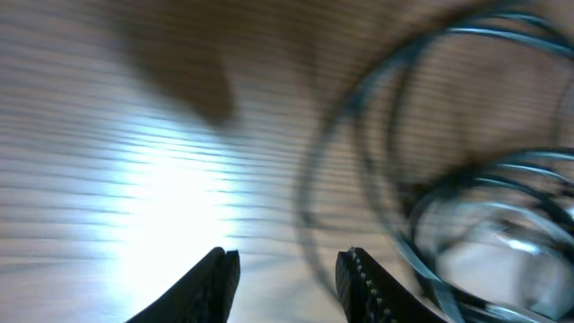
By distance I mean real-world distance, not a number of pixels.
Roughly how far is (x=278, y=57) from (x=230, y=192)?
0.067 metres

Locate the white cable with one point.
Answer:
[489, 247]

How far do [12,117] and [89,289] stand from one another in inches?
3.52

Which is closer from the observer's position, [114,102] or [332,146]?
[114,102]

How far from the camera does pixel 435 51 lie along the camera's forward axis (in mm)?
139

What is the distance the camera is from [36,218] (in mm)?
123

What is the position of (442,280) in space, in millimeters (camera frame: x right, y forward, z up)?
(116, 218, -89)

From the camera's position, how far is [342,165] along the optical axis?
0.503 ft

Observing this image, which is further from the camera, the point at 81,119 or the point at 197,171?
the point at 197,171

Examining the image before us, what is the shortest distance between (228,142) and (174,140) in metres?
0.023

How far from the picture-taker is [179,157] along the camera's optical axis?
0.128 metres

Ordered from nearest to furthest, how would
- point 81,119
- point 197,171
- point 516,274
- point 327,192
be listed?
point 81,119 → point 197,171 → point 327,192 → point 516,274

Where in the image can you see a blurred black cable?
[304,197]

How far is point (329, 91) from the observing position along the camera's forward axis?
134mm

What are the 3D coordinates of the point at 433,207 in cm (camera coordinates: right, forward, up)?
(9.3, 18.6, -2.9)

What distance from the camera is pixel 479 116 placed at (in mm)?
164

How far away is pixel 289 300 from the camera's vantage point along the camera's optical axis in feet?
0.617

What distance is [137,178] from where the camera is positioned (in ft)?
0.417
